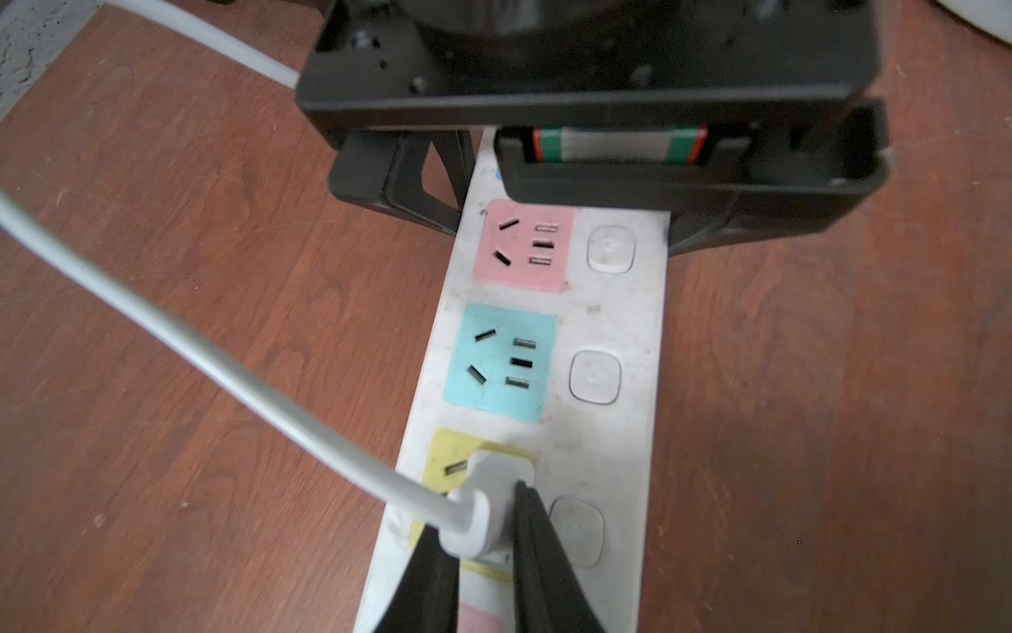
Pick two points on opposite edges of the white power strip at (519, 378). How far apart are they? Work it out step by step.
Real span ≈ 7.5 cm
Opposite edges: (421, 369), (656, 391)
Span in the image = √((656 - 421)² + (391 - 369)²) = 236 px
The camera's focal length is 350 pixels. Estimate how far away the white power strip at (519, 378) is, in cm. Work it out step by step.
Depth = focal length · real span / span in the image = 350 · 7.5 / 236 = 11.1 cm
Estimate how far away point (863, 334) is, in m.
0.127
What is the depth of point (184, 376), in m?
0.177
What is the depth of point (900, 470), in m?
0.114
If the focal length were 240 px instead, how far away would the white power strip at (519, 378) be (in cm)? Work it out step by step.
Depth = focal length · real span / span in the image = 240 · 7.5 / 236 = 7.6 cm
